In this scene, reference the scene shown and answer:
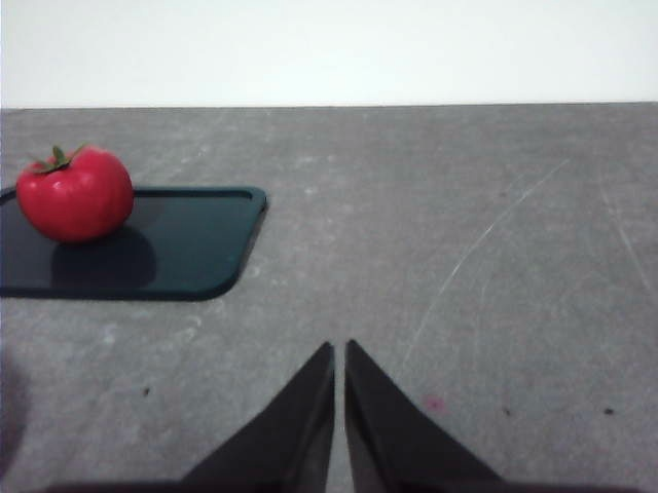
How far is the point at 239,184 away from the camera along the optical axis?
0.475 meters

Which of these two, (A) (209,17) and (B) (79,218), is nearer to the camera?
(B) (79,218)

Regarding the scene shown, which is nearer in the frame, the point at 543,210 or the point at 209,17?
the point at 543,210

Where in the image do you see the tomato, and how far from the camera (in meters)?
[74,193], 0.345 meters

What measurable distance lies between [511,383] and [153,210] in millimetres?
334

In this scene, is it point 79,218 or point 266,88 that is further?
point 266,88

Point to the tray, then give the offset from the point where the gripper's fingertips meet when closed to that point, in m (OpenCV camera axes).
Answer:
[194, 247], offset (-0.116, -0.028, 0.250)

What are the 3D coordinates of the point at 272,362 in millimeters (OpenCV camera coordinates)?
(-38, 70, 276)

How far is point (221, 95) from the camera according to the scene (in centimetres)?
68.7

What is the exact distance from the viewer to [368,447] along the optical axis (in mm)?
86

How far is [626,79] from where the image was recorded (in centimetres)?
64.6

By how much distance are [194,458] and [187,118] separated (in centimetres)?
53.2

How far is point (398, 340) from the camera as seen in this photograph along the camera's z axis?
0.287m

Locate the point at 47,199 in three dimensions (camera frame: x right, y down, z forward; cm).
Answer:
(-21.2, -3.3, 34.1)

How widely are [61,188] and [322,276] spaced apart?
203 mm

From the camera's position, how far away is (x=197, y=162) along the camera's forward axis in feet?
1.716

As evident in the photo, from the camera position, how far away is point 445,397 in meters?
0.251

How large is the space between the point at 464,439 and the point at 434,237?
18.5 cm

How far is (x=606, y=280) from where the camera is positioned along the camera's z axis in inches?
13.03
